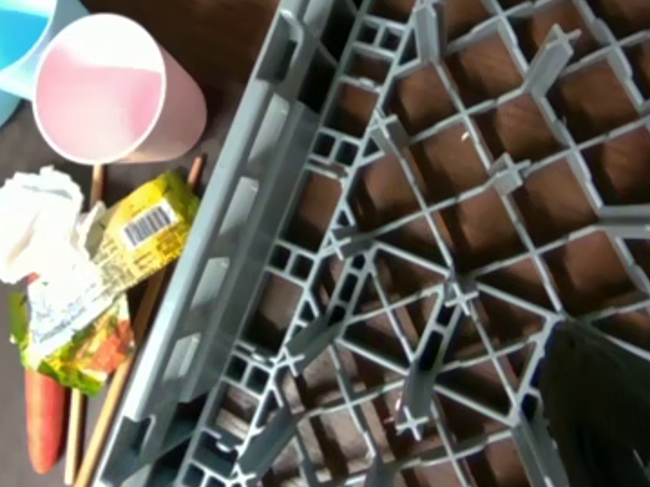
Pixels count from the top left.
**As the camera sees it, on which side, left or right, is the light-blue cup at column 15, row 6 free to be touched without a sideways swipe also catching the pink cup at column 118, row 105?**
left

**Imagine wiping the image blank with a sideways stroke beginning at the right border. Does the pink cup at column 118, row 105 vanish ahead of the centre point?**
no

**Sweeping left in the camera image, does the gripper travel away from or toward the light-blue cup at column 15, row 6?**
toward

